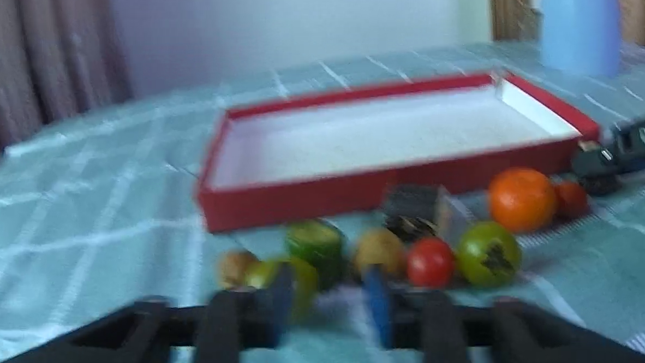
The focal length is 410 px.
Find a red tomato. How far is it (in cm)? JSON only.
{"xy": [430, 259], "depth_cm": 19.6}
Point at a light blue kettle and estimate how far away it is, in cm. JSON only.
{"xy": [578, 3], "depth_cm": 51.8}
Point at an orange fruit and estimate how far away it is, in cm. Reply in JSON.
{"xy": [521, 202], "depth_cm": 22.5}
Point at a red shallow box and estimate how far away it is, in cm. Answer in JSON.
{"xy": [327, 153], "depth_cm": 37.3}
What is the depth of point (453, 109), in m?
0.443
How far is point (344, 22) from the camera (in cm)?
120.7
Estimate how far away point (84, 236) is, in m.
0.287
